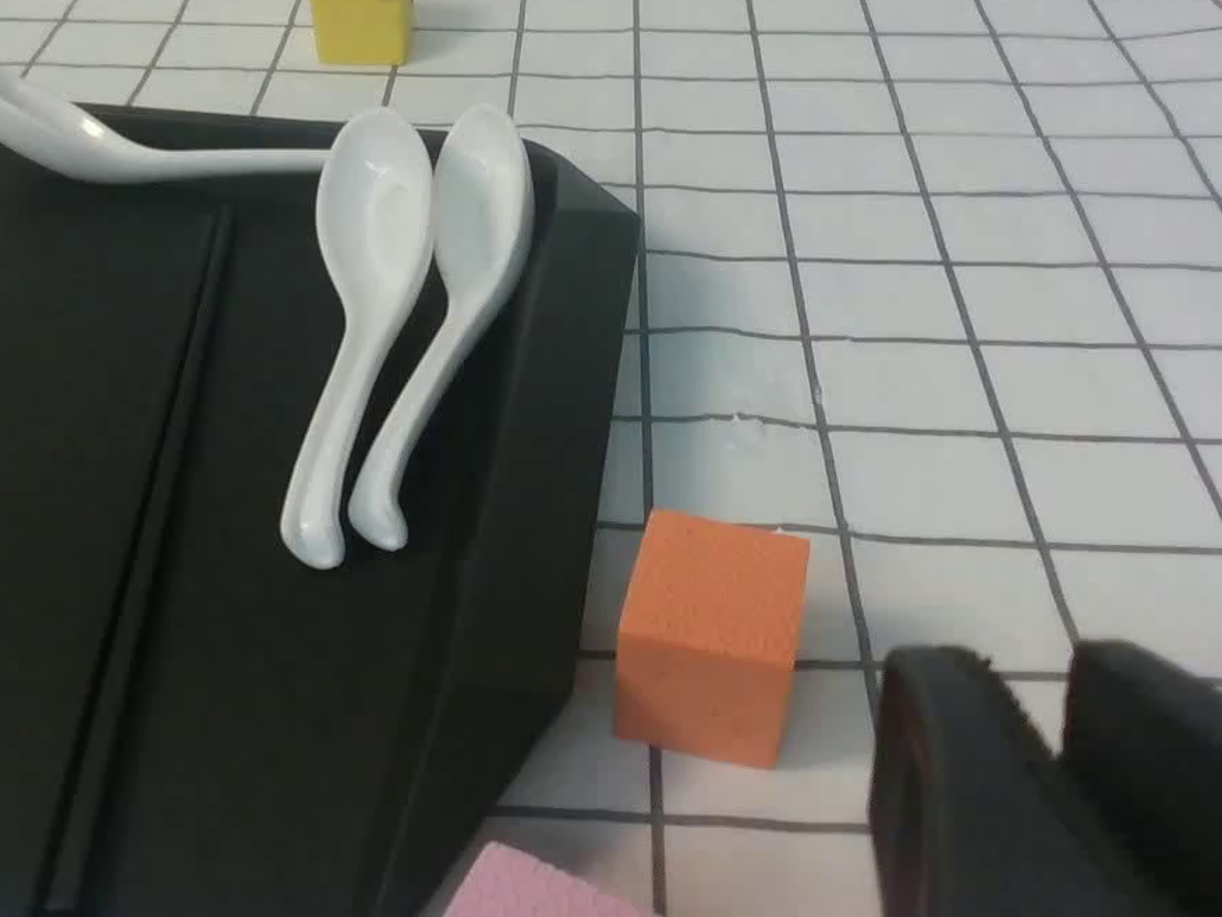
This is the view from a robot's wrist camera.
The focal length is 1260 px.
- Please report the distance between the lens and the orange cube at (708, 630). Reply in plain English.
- The orange cube at (708, 630) has a depth from the camera of 24.2 centimetres.
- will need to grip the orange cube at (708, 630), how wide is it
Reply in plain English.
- The real width of the orange cube at (708, 630) is roughly 3.3 centimetres.
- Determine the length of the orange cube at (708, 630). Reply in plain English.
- The true length of the orange cube at (708, 630), not its pixel size, is 4.9 centimetres.
